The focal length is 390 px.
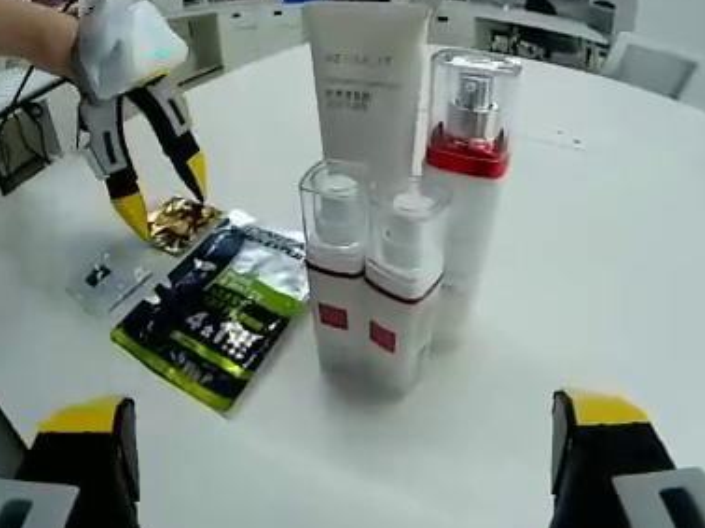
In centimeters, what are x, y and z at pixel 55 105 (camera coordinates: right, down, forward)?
(-172.8, -87.5, 166.7)

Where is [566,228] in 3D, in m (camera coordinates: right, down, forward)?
(0.199, -0.029, 0.329)

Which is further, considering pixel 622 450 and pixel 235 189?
pixel 235 189

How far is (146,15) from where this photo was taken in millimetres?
205

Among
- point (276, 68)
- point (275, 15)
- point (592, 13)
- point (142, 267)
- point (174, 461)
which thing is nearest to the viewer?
point (174, 461)

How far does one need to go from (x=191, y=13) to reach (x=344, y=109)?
3363mm

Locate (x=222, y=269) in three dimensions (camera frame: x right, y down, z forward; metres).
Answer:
(-0.099, 0.005, 0.293)

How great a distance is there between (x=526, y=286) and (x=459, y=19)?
2253mm

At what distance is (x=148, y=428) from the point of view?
197 millimetres

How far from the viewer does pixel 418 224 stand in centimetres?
14.6

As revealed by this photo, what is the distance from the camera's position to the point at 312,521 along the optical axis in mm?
163

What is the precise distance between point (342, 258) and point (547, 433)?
6.06 inches

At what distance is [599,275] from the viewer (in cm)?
28.1

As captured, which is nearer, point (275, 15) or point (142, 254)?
point (142, 254)

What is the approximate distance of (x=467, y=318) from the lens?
0.225 metres

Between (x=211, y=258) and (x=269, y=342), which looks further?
(x=211, y=258)

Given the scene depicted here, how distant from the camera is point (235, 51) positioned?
103.10 inches

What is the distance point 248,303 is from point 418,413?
0.445 ft

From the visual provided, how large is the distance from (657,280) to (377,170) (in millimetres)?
275

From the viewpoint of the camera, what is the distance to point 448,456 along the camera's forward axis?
0.614 feet

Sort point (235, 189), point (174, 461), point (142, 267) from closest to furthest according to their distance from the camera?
point (174, 461), point (142, 267), point (235, 189)

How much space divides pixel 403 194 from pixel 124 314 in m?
0.232

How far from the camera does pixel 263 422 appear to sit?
0.674 feet
